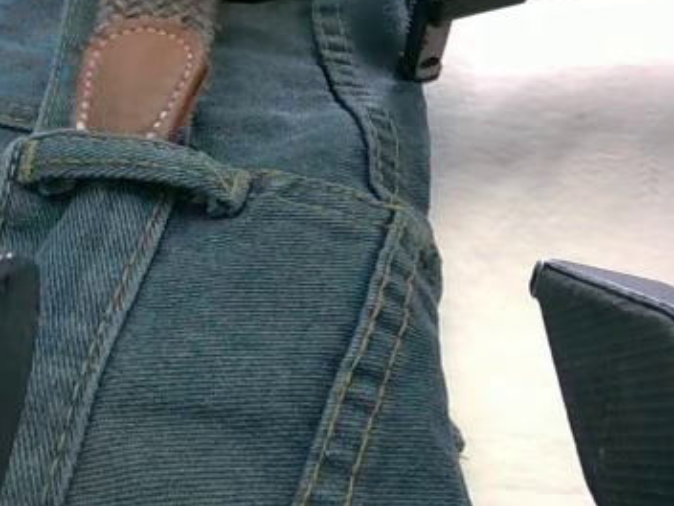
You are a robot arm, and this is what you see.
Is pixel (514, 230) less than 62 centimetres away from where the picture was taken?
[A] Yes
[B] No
[A]
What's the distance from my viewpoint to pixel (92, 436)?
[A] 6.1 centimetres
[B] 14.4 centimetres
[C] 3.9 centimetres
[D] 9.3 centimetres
[B]
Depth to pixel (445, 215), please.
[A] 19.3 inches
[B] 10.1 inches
[B]
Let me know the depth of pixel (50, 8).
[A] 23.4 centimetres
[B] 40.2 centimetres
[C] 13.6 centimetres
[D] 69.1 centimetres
[A]
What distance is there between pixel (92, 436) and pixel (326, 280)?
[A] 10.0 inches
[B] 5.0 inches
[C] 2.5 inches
[C]
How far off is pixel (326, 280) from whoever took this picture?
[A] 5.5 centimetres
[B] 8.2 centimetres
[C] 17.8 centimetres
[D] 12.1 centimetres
[C]
